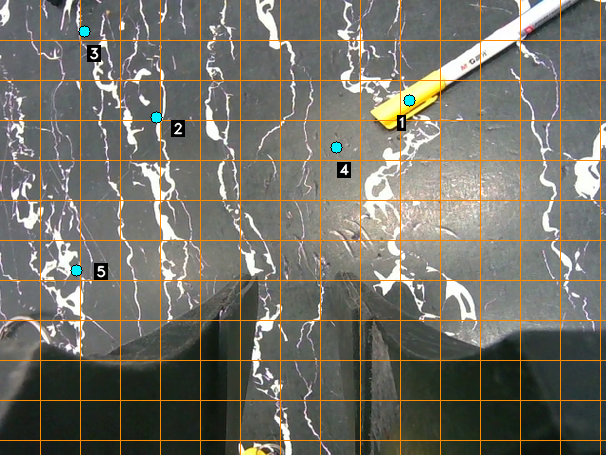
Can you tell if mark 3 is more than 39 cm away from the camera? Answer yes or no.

No.

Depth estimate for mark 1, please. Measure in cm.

Approx. 20.9 cm.

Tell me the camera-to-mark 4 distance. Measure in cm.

Approx. 23.0 cm.

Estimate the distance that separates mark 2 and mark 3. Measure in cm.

Approx. 11.0 cm.

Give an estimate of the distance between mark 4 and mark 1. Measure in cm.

Approx. 5.0 cm.

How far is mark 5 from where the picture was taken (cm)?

Approx. 28.8 cm.

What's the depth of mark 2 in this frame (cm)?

Approx. 27.4 cm.

